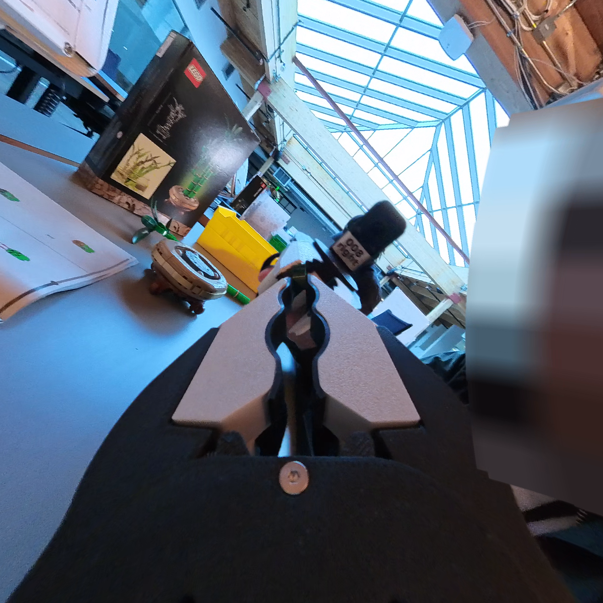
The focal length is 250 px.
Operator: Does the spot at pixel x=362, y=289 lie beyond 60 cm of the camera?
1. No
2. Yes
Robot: 1
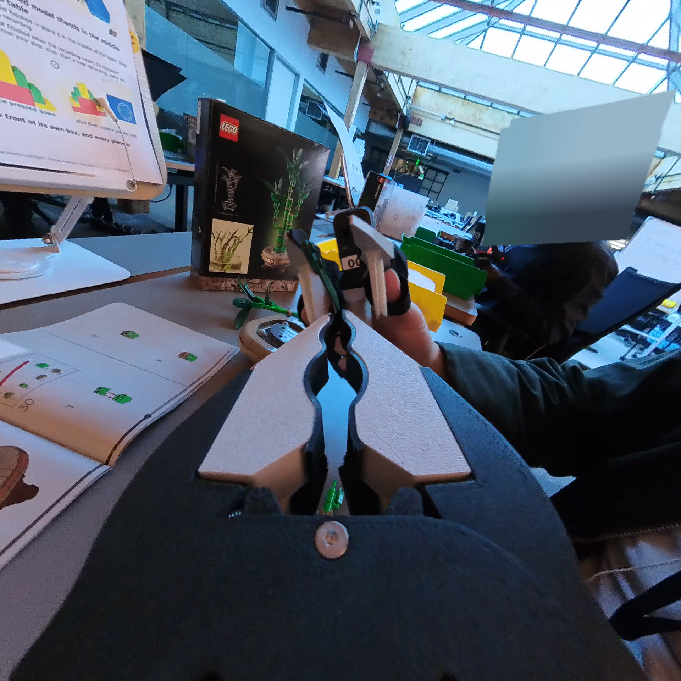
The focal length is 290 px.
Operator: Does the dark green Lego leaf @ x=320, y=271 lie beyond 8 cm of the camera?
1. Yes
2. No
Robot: 1
